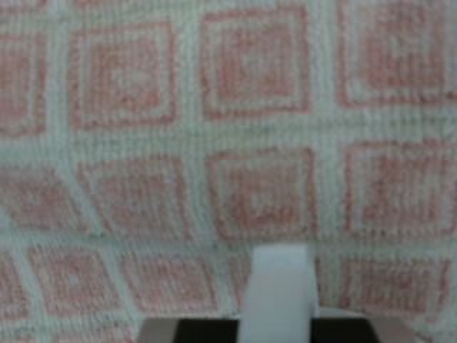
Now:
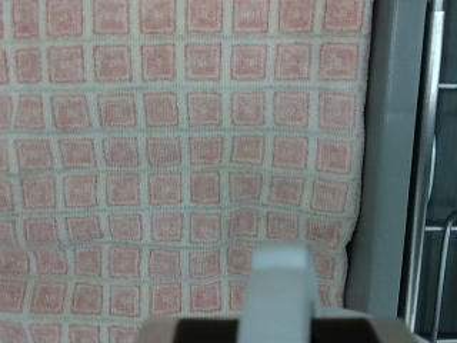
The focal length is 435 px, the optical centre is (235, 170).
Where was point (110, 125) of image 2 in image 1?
out of view
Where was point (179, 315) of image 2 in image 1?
out of view
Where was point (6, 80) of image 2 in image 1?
out of view
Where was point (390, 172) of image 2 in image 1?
out of view
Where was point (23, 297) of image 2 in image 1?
[39, 85]
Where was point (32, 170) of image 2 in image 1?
out of view
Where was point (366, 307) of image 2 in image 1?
out of view
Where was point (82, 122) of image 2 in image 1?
out of view
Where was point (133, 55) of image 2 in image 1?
out of view
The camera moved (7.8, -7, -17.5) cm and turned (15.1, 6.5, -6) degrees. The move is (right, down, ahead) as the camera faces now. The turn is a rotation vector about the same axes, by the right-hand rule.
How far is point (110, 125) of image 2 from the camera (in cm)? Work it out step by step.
In image 1: out of view, so can't triangulate
Depth by eye ≈ 22.3 cm
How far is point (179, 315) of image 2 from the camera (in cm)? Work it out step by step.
In image 1: out of view, so can't triangulate
Depth by eye ≈ 24.6 cm
